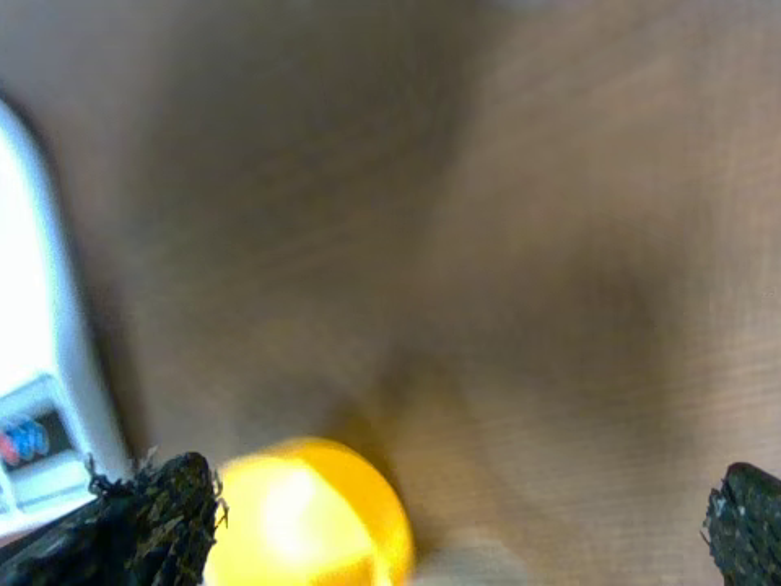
the small yellow scoop up/down from approach axis (gripper frame): 0.066 m down.
the white scale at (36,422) left-right relation to gripper: Left.
left or right from the gripper to the small yellow scoop: Left.
axial distance tip to the small yellow scoop: 0.047 m.
forward gap from the fingertips along the tool axis to the white scale: 0.109 m.
